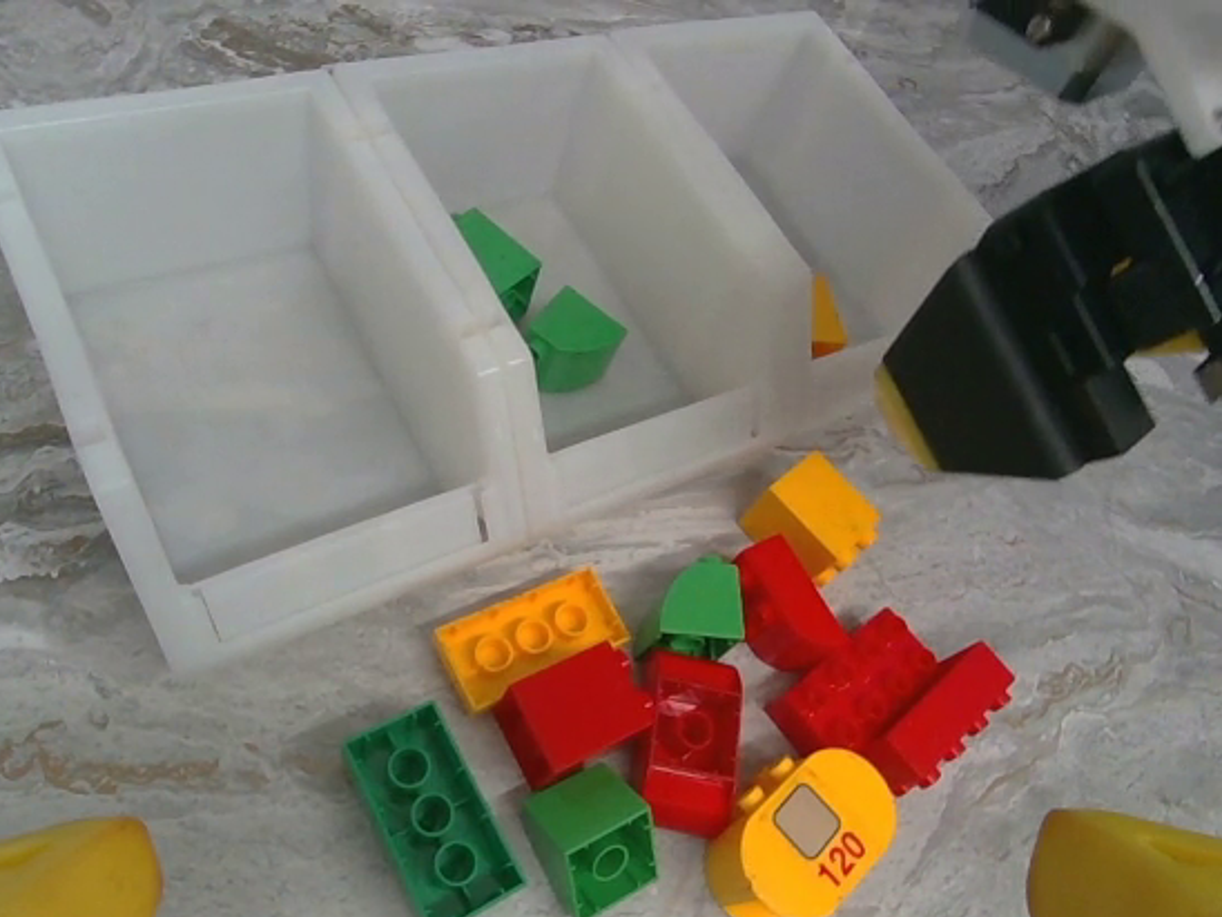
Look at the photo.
The bricks is fixed in place; which horizontal direction should the tray at x=333, y=590 be shifted to reach it?
right
The tray at x=333, y=590 wider than 3.4 in? Answer yes or no.
yes
